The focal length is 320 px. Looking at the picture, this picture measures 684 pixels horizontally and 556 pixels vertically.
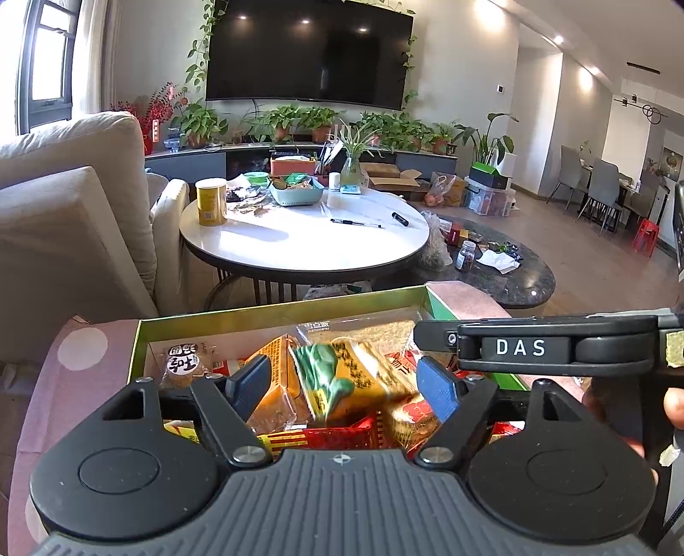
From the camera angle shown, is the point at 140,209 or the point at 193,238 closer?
the point at 140,209

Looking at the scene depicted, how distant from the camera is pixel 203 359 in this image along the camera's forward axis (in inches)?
9.26

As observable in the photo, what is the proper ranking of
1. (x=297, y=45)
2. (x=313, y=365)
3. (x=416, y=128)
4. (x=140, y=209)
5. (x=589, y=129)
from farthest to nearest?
(x=589, y=129), (x=416, y=128), (x=297, y=45), (x=140, y=209), (x=313, y=365)

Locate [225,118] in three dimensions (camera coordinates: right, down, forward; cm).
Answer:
(-85.3, -124.7, 202.5)

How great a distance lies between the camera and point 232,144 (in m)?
2.070

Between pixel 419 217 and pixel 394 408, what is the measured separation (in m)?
0.906

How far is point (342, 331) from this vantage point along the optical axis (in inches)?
10.94

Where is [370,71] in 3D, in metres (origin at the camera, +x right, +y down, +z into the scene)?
(0.235, -1.748, 2.167)

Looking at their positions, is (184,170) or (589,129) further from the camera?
(589,129)

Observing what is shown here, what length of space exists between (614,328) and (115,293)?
56.9 centimetres

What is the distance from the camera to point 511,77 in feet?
8.556

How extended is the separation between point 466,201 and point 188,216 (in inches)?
96.18

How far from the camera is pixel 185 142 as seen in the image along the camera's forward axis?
1.886 m

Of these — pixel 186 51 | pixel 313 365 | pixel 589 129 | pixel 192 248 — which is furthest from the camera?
pixel 589 129

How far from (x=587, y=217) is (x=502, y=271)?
4063mm

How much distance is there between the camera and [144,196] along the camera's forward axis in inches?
18.26

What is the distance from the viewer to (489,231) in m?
1.254

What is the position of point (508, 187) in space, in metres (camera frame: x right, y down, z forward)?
(1.555, -0.928, 2.602)

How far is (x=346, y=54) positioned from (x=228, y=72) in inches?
36.12

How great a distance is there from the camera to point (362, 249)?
768mm

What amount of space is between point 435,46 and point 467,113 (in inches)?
30.40

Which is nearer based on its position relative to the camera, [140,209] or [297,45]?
[140,209]

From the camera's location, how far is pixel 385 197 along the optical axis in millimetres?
1161
